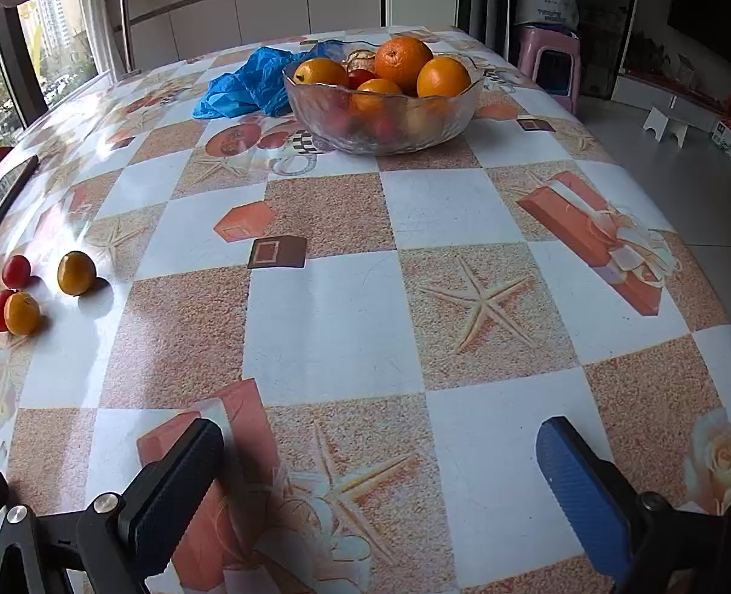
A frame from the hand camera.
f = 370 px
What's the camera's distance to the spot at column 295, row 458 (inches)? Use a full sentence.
The depth of the spot at column 295, row 458 is 4.3 in.

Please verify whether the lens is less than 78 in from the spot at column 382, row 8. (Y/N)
Y

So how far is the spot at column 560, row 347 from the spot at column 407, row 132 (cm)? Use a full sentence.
The 3D distance between the spot at column 560, row 347 and the spot at column 407, row 132 comes to 13.4 cm.

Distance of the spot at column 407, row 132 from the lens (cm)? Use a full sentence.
Relative to the camera, the spot at column 407, row 132 sits at a depth of 18.8 cm.

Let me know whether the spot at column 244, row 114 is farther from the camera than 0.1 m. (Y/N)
Y

